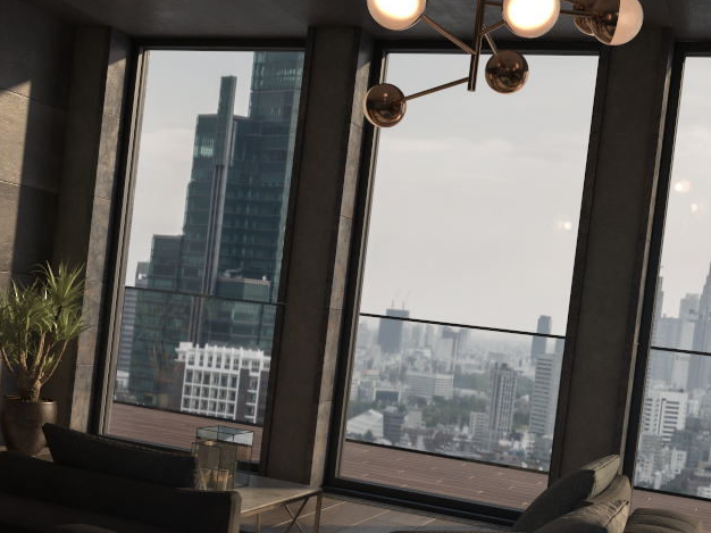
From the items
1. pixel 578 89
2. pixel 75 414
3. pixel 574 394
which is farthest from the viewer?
pixel 75 414

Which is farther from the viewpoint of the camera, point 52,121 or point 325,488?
point 52,121

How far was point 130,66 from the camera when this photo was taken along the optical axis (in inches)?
294

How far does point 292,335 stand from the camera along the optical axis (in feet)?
21.5

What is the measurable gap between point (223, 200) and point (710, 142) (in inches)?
128

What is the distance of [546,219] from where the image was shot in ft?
20.5

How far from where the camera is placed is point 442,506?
6.30 metres

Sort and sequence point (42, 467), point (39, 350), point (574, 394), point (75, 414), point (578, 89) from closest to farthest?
1. point (42, 467)
2. point (574, 394)
3. point (578, 89)
4. point (39, 350)
5. point (75, 414)

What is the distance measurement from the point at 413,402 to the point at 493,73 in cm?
272

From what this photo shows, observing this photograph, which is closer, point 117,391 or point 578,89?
point 578,89

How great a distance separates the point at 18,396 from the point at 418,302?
9.12 ft

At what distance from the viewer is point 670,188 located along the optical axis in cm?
599

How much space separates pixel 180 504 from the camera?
2.61 meters

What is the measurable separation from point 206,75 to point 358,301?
2.01 metres

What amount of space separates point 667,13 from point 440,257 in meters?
1.99

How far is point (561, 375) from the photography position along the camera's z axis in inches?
240

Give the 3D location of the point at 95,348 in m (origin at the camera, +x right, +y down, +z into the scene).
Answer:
(-1.90, 0.60, 7.34)

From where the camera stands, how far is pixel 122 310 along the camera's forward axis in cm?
739

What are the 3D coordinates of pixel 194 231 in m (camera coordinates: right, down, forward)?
(-1.14, -0.25, 7.21)

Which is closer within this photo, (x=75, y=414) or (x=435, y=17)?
(x=435, y=17)

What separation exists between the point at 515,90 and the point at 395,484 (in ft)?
9.98

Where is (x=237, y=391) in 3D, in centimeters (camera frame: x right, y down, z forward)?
(-82, 87, 697)

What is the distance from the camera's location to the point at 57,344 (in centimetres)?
726
